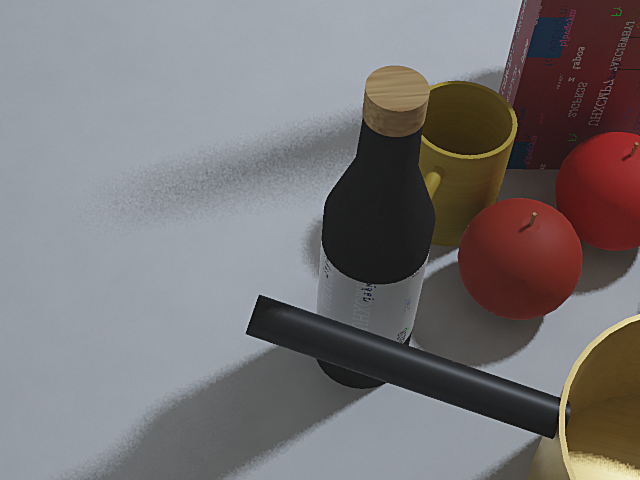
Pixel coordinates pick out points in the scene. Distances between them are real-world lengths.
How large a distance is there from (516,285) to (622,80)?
169mm

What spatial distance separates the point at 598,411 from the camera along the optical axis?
622 millimetres

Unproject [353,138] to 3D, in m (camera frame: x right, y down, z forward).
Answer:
(0.025, -0.076, 0.757)

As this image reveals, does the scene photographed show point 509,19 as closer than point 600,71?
No

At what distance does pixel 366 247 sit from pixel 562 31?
22.5 centimetres

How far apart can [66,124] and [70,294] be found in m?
0.155

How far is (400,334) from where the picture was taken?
1.936ft

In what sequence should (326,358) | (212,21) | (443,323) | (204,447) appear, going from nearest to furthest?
(326,358), (204,447), (443,323), (212,21)

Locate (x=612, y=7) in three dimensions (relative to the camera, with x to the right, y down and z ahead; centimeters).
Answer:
(18.2, -14.4, 62.4)

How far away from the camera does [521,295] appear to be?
618mm

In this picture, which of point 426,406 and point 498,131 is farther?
point 498,131

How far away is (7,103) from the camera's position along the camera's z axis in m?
0.764

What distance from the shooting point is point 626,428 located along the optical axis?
616 millimetres

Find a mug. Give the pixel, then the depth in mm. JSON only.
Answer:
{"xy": [464, 132], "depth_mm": 702}

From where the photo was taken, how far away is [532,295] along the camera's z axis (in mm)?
617

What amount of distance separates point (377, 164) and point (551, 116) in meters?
0.259

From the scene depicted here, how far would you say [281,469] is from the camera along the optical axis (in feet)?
1.950

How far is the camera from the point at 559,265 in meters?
0.616
